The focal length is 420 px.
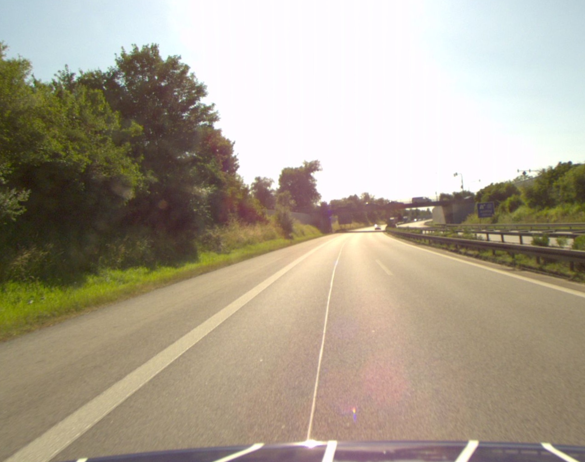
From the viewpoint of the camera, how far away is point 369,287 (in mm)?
11093

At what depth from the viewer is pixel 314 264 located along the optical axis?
18.6m

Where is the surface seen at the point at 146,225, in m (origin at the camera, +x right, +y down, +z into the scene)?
(-8.68, -0.27, 26.40)

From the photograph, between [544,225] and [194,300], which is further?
[544,225]

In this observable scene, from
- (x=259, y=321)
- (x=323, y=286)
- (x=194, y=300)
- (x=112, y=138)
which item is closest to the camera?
(x=259, y=321)

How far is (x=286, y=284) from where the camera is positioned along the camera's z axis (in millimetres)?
12283

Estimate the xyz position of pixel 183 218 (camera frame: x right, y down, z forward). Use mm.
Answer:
(-6654, -749, 27193)

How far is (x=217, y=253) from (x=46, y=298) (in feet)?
55.1

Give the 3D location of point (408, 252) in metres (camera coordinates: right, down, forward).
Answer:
(7.05, 1.32, 24.26)

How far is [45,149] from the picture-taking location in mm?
14202

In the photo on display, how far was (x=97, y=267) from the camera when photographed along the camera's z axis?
16310mm

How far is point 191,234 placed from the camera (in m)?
26.3

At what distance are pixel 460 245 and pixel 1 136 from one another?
730 inches

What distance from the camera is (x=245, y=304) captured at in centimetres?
962

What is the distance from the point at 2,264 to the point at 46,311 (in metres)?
3.74

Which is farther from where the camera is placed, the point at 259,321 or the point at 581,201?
the point at 581,201

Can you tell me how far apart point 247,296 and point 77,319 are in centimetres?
358

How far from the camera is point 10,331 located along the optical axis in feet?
25.2

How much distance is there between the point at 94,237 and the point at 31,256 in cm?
502

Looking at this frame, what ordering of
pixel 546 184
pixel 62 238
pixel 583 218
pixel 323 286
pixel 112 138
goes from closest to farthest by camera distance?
pixel 323 286, pixel 62 238, pixel 112 138, pixel 583 218, pixel 546 184

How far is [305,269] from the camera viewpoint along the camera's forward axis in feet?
53.2

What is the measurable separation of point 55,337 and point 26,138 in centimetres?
795
